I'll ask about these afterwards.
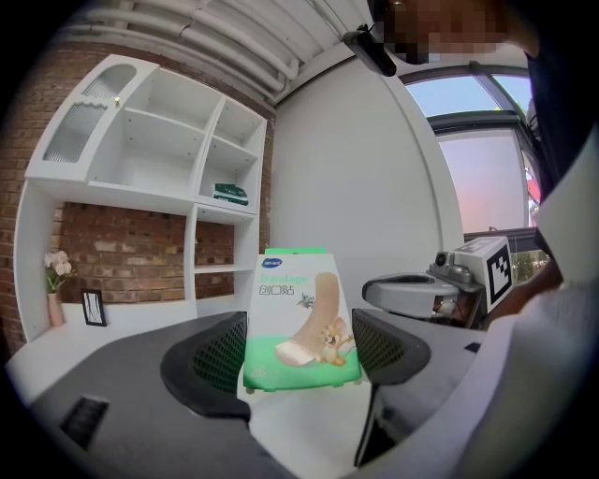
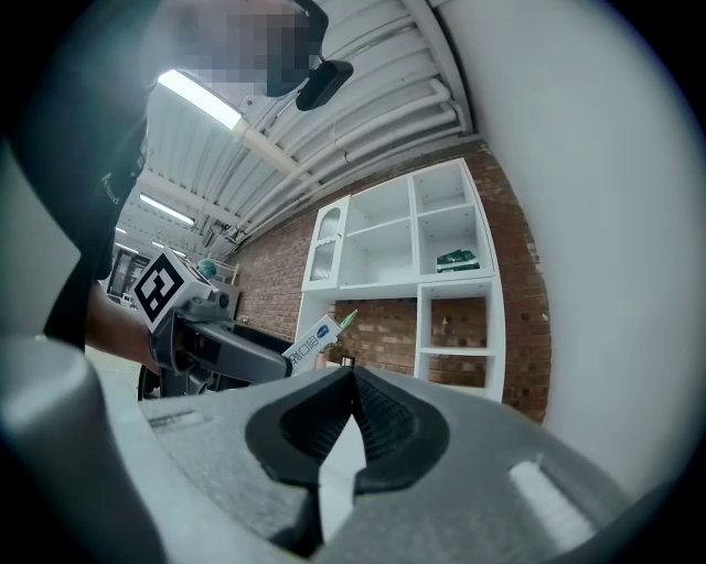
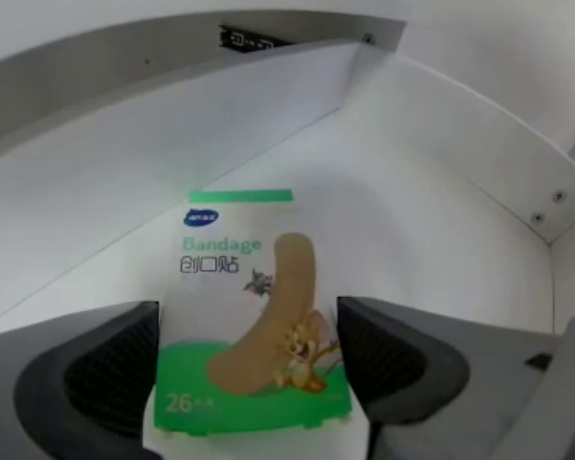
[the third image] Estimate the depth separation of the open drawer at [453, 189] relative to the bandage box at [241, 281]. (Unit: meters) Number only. 0.106
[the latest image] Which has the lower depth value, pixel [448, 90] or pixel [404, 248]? pixel [404, 248]
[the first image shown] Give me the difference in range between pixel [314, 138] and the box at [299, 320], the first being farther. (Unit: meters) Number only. 0.849
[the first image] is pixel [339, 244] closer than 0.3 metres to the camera no
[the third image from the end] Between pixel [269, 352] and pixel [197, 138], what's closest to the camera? pixel [269, 352]
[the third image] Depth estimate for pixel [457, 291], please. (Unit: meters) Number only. 0.147
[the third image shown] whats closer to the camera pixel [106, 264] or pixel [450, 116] pixel [106, 264]
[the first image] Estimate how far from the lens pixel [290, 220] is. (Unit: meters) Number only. 1.005
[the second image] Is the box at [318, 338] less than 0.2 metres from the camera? yes
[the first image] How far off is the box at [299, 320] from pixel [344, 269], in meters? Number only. 0.694
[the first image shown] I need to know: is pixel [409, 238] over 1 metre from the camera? no
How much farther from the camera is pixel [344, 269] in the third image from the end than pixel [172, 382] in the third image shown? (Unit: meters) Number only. 0.649
